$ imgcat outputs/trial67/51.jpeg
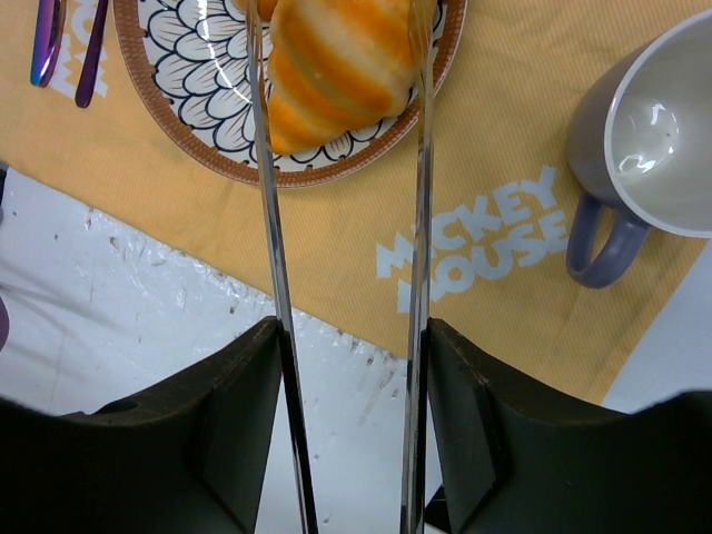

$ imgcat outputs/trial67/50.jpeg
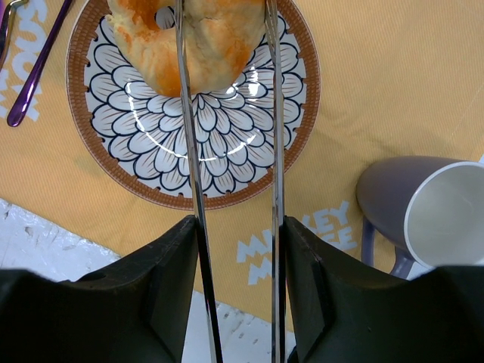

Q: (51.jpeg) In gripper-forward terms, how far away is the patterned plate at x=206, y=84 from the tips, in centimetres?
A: 19.0 cm or so.
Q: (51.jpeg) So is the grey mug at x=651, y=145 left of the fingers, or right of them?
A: It's right for the grey mug at x=651, y=145.
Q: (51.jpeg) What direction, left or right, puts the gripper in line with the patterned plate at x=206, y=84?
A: Left!
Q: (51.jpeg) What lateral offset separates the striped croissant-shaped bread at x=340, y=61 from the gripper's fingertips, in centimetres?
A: 0.7 cm left to line up with the striped croissant-shaped bread at x=340, y=61.
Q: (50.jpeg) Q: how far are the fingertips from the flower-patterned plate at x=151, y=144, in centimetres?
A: Around 15.4 cm, I'd say.
